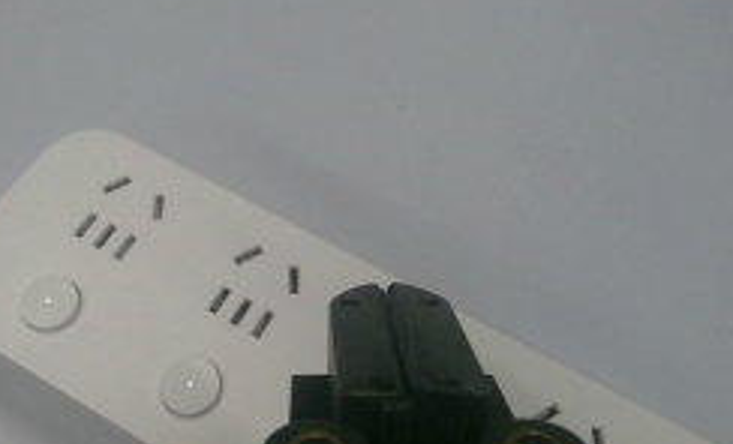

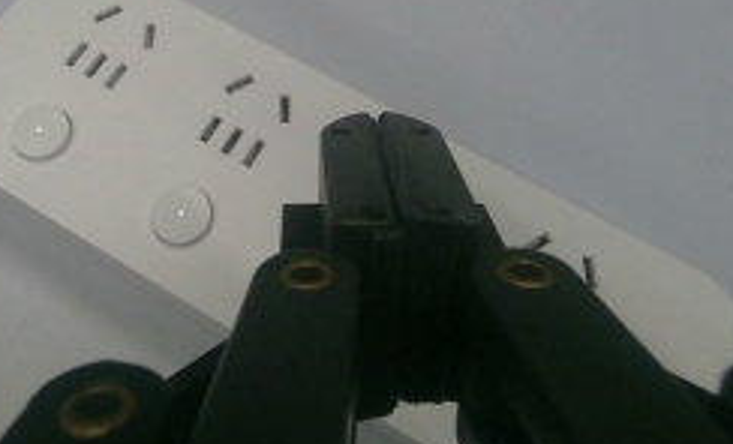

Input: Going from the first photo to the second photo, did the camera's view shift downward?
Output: yes
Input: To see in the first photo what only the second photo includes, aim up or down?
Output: down
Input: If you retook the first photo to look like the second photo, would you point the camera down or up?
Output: down
